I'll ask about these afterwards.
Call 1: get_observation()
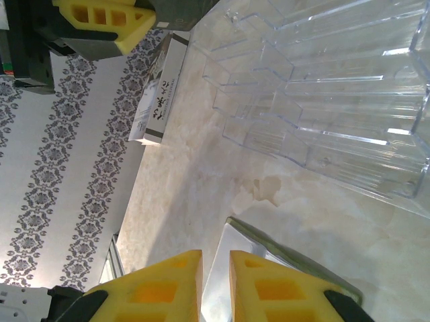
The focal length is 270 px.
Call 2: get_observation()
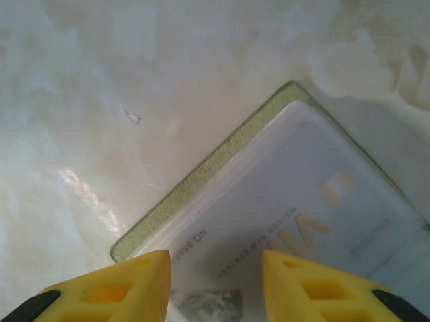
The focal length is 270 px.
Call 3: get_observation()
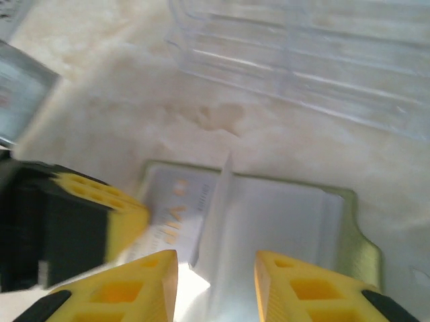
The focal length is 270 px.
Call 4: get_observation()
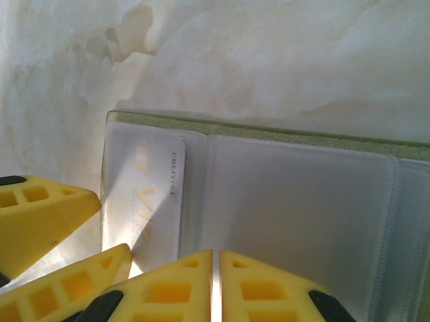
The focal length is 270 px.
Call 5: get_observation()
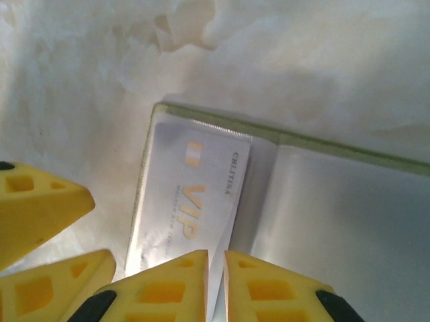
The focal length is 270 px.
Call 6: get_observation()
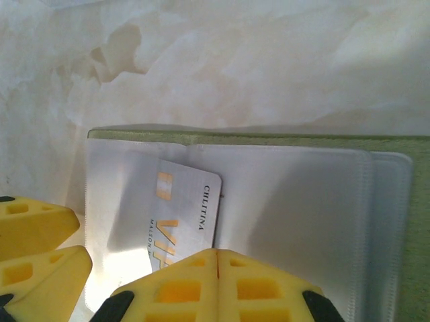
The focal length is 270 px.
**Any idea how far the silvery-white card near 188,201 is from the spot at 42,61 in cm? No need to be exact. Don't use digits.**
fifteen centimetres

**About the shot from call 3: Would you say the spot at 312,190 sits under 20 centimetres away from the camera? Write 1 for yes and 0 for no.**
1

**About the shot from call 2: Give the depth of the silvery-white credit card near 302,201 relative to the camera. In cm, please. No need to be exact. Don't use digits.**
ten centimetres

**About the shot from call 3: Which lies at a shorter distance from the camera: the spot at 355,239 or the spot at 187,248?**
the spot at 355,239

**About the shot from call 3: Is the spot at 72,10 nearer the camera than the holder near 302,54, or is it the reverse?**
the holder near 302,54

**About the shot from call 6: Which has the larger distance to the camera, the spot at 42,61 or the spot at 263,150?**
the spot at 42,61

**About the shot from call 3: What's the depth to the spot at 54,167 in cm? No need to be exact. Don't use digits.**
seventeen centimetres

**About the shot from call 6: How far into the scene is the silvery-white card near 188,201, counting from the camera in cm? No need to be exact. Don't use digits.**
eleven centimetres

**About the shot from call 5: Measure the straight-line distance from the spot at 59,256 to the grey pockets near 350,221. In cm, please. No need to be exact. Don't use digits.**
twenty-one centimetres

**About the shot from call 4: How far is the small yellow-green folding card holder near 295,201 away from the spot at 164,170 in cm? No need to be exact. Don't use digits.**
six centimetres

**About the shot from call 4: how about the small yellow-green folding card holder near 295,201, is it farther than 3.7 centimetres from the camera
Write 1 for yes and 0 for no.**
1

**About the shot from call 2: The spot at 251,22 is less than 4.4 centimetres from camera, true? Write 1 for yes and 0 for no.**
0

